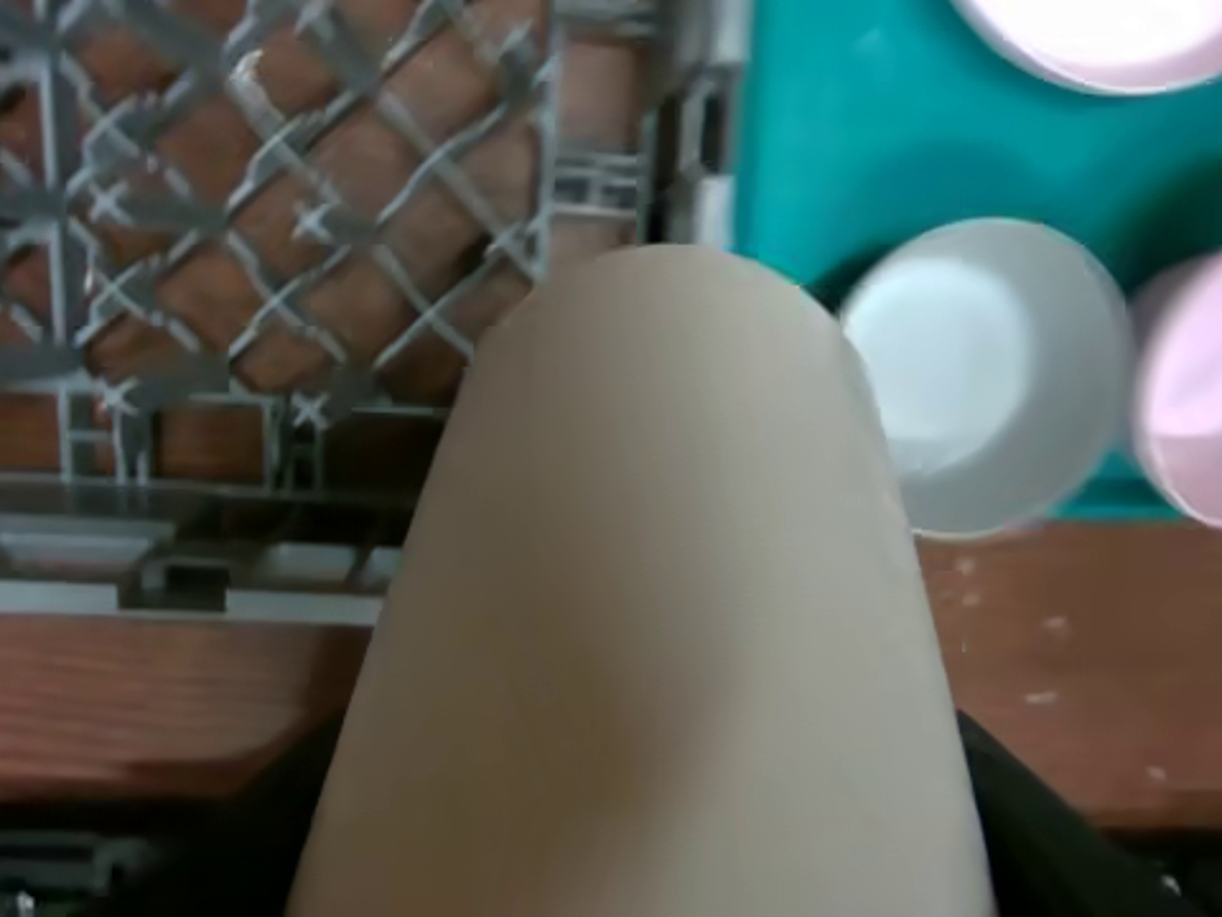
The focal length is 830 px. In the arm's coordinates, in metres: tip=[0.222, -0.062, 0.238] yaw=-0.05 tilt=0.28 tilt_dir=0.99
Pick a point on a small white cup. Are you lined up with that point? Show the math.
Small white cup: at (650, 587)
Going straight down, the gripper lands at: (551, 414)
Gap right in the image ≈ 0.000 m
Gap up in the image ≈ 0.026 m (measured in the arm's xy plane; from this camera angle, the point appears below the landing spot)
Image right, in the arm's axes = (cos(yaw), sin(yaw)) = (cos(-0.05), sin(-0.05)) = (0.999, -0.050)
Image up, in the arm's axes = (-sin(yaw), cos(yaw)) = (0.050, 0.999)
Move = gap right × image right + gap up × image up = 0.000 × (0.999, -0.050) + 0.026 × (0.050, 0.999) = (0.001, 0.026) m
Goal = tip + move = (0.222, -0.062) + (0.001, 0.026) = (0.223, -0.036) m
Length of the move = √(0.001² + 0.026²) = 0.026 m
Lined up (within 0.02 m)? 0.026 ≥ 0.02, so no
